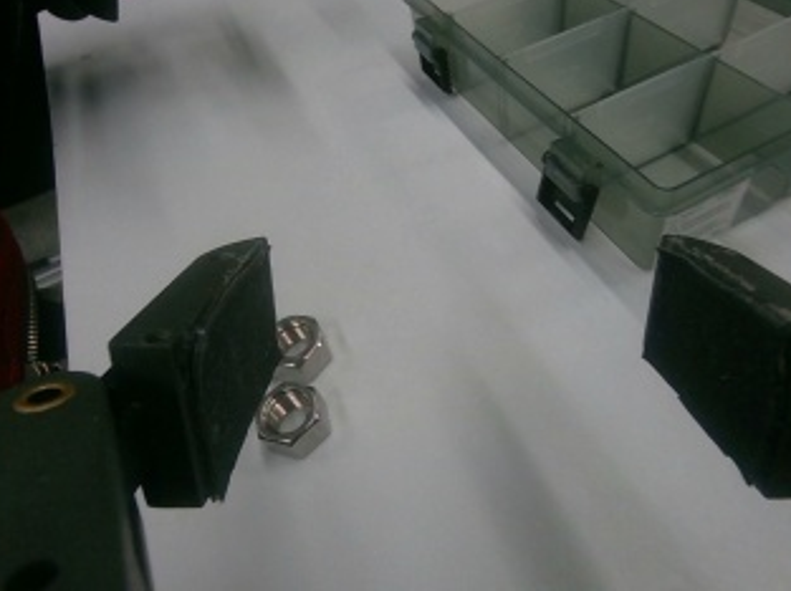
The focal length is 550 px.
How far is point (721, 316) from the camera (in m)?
0.082
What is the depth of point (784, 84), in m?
0.236
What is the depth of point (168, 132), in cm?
30.2
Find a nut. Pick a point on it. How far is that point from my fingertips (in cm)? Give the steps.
Where the fingertips would meet: at (467, 319), depth ≈ 11.2 cm
Nut: at (291, 415), depth ≈ 17.5 cm
Forward = object depth - fingertip depth = 17.5 - 11.2 = 6.3 cm
Right of the fingertips ≈ -5.1 cm
Down from the fingertips ≈ 3.4 cm
Total distance = √(forward² + right² + down²) = √(6.3² + (-5.1)² + 3.4²) = 8.8 cm
